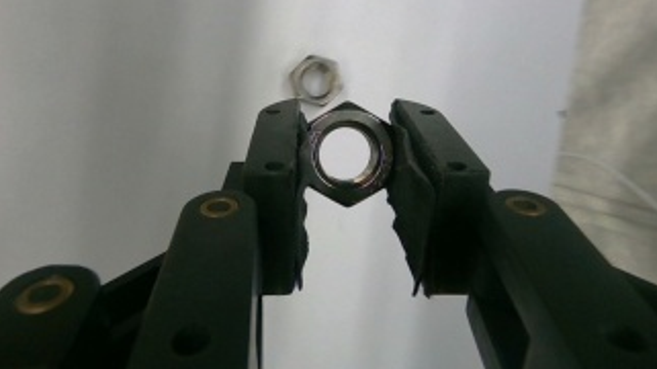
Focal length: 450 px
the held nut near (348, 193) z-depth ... 10 cm
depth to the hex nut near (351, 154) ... 21 cm
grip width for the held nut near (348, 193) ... 2 cm
